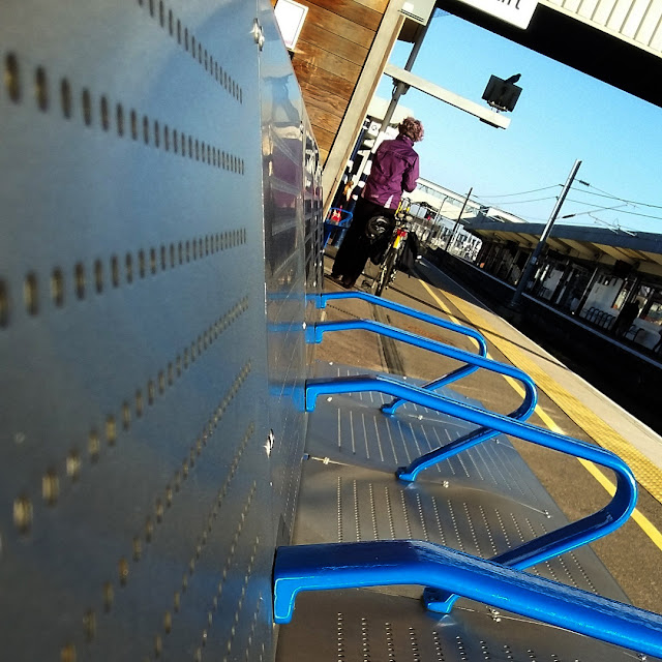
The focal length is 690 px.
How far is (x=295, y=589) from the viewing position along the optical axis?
1.35m

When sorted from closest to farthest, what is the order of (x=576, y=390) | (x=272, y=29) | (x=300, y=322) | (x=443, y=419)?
(x=272, y=29) < (x=300, y=322) < (x=443, y=419) < (x=576, y=390)

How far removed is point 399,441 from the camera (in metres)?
3.62

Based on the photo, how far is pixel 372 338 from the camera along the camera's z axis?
7453 mm

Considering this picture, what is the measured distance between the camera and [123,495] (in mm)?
579

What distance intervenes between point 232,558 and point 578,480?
500 centimetres

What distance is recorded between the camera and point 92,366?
515 millimetres

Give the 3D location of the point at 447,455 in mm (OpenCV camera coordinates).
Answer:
(549, 588, 3248)

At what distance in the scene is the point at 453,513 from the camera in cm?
296

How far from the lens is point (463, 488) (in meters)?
3.26

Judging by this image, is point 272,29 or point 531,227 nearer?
point 272,29

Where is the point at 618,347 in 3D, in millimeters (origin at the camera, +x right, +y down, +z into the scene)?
(6193, 346, 14844)

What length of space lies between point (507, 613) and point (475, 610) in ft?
0.35

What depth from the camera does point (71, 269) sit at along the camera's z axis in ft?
1.57

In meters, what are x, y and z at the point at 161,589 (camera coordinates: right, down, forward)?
(-0.17, 0.26, 0.69)

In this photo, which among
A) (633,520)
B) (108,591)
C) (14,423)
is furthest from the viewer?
(633,520)

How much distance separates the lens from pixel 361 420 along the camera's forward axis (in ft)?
12.2

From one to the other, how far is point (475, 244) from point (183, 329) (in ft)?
236

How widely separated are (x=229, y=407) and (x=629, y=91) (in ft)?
55.1

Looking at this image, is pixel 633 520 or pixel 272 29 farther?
pixel 633 520

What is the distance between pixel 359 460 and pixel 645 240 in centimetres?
1992

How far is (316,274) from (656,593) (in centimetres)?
259
